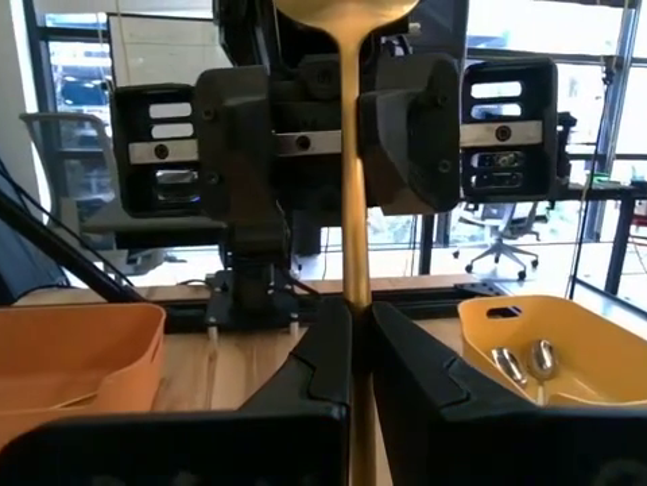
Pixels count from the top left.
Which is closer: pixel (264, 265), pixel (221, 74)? Should be pixel (221, 74).
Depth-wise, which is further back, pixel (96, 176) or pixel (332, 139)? I think pixel (96, 176).
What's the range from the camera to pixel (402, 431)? Somewhere near 7.3 centimeters.
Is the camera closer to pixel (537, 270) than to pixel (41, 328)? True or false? False
